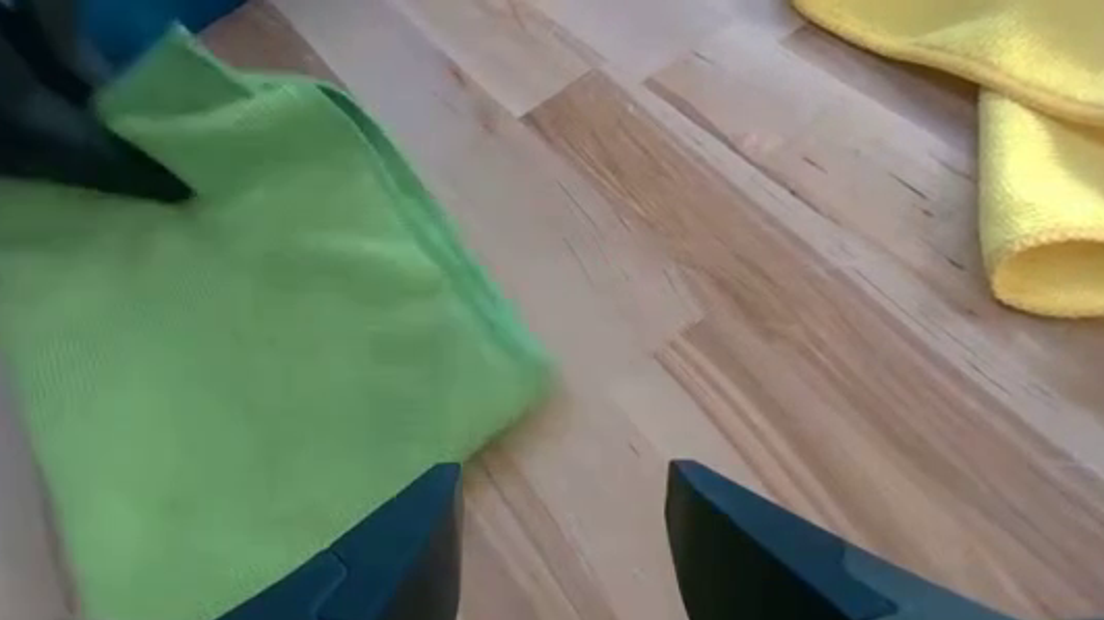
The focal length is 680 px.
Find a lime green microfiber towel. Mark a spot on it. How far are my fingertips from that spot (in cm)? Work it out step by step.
Where the fingertips would meet: pixel (572, 489), depth ~ 10.9 cm
Lime green microfiber towel: pixel (272, 351), depth ~ 22.8 cm
Forward = object depth - fingertip depth = 22.8 - 10.9 = 11.9 cm
Right of the fingertips ~ -9.0 cm
Down from the fingertips ~ -2.6 cm
Total distance = sqrt(forward**2 + right**2 + down**2) = sqrt(11.9**2 + (-9.0)**2 + (-2.6)**2) = 15.1 cm
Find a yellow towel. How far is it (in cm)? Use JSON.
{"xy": [1061, 54], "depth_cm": 19.8}
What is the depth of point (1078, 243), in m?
0.17
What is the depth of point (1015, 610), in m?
0.15
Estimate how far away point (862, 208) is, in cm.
20.7
